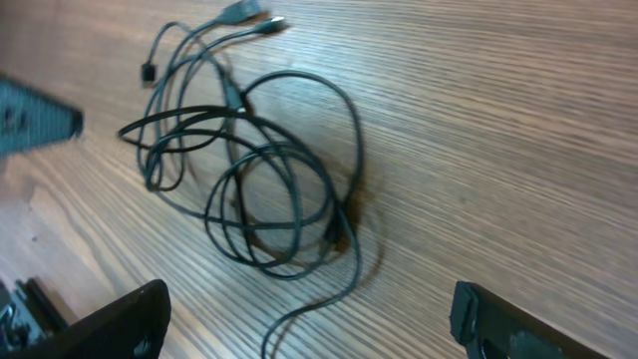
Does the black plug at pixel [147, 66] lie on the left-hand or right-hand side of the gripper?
left

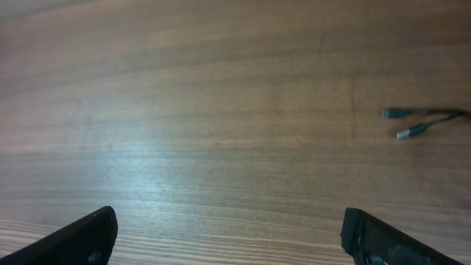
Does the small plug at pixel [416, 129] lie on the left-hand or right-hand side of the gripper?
right

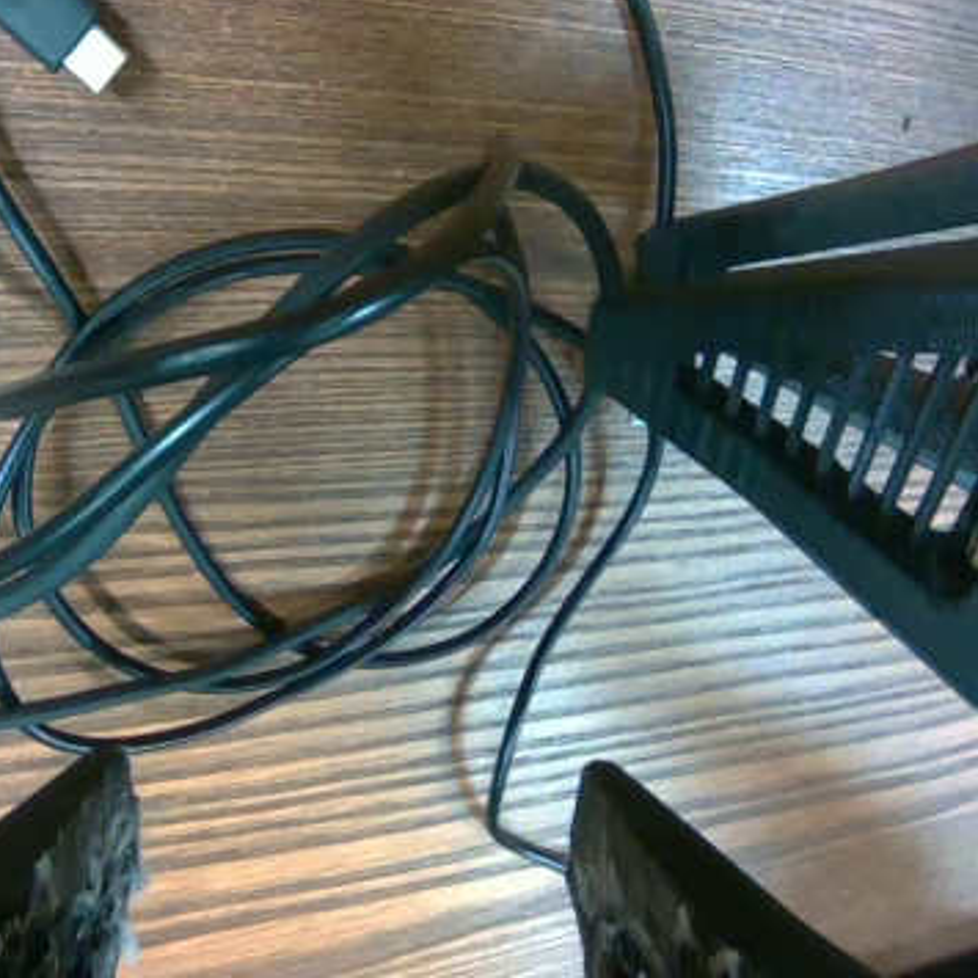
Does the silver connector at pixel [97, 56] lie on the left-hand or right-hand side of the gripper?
left

